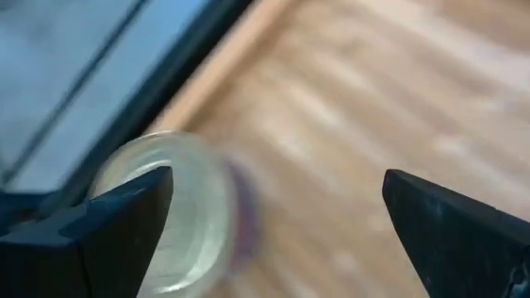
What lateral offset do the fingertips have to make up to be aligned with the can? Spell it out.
seventy-four millimetres left
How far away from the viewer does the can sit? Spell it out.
one hundred eighty-seven millimetres
